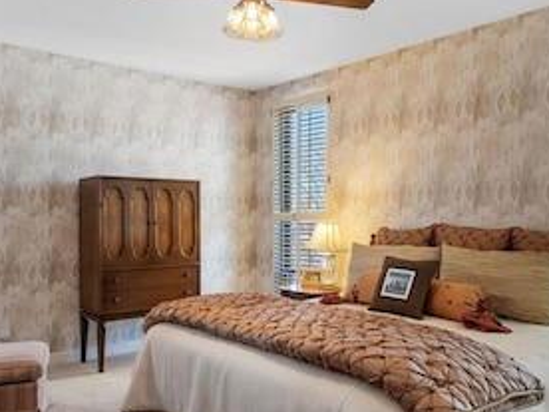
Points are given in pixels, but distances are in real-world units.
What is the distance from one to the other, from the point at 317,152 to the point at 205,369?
3.14m

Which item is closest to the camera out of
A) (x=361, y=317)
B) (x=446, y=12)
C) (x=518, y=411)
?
(x=518, y=411)

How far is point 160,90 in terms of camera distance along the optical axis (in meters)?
5.63

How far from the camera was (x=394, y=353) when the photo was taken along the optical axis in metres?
2.15

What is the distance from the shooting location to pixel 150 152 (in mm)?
5564

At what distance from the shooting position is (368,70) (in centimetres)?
501

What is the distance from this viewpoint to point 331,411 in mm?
2099

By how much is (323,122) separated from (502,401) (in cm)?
379

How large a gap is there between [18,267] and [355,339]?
11.5 feet

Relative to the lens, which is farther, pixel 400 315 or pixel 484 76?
pixel 484 76

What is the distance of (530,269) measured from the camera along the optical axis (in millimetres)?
3192

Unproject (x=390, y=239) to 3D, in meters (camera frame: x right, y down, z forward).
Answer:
(0.93, 0.27, 4.33)

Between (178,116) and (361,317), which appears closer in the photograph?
(361,317)

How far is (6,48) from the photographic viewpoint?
4.77 metres

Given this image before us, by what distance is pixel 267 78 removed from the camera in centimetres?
573

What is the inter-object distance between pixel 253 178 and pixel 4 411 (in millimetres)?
3608

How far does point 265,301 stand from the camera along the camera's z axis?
3439mm

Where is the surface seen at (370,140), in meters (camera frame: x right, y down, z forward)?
(0.88, -0.59, 4.96)

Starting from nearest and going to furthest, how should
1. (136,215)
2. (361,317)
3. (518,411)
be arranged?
(518,411) < (361,317) < (136,215)

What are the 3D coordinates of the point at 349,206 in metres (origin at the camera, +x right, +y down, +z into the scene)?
(0.71, 0.01, 5.13)

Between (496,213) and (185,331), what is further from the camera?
(496,213)

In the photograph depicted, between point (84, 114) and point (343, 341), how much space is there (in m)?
3.74

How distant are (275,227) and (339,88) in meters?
1.66
